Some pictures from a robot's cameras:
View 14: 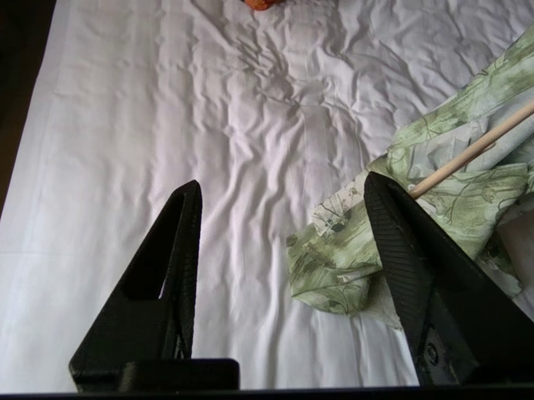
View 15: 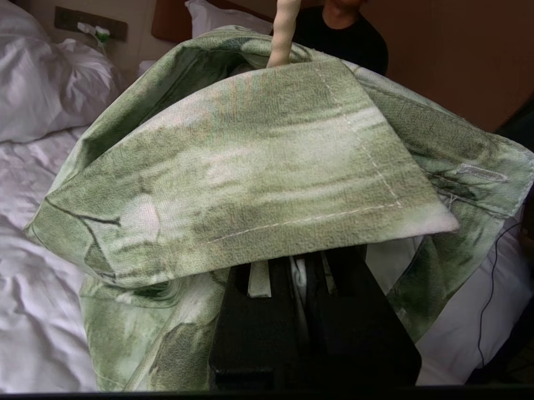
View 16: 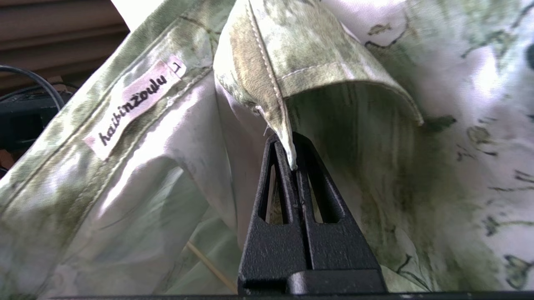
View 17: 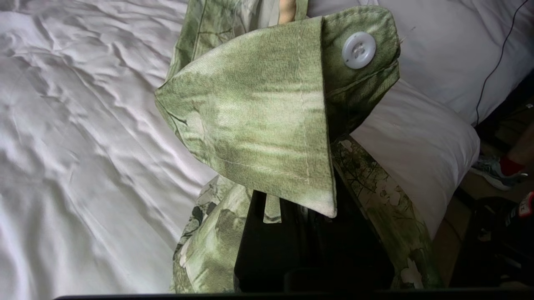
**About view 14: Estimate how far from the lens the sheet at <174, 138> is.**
60.6 centimetres.

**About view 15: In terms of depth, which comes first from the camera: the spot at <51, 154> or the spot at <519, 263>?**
The spot at <51, 154>.

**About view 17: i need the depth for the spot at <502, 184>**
114.5 centimetres.

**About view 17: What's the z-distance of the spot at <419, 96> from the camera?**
56.4 centimetres.

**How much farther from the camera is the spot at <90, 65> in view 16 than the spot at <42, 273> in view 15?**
89.8 centimetres.

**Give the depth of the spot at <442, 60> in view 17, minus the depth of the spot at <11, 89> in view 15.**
17.5 centimetres.

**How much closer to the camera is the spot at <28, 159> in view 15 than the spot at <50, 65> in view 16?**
55.9 centimetres.

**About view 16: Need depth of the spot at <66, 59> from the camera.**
132.7 centimetres.

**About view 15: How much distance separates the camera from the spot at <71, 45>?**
114.8 centimetres.

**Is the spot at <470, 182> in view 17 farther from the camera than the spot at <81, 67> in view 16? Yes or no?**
No.

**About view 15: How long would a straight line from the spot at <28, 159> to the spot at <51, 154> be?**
5.7 centimetres.

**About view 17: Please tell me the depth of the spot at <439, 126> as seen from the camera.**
51.6 centimetres.

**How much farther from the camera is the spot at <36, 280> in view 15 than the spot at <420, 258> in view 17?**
12.5 centimetres.

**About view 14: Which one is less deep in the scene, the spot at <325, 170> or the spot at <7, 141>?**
The spot at <325, 170>.

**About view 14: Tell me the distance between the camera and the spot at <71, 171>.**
56.1 centimetres.

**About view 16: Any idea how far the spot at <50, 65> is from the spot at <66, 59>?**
7.9 centimetres.

